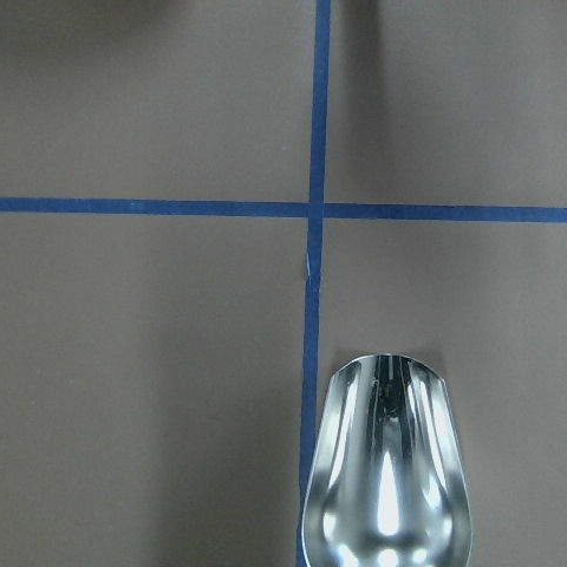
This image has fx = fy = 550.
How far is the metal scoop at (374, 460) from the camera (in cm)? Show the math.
Real size ≈ 9.1 cm
Edges: (312, 460), (461, 460)
Size in the image = 461 - 312 = 149 px
Distance from the camera = focal length · real size / size in the image = 550 · 9.1 / 149 = 33.6 cm
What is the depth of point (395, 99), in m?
0.365
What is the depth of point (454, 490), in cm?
32.7
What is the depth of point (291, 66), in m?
0.368
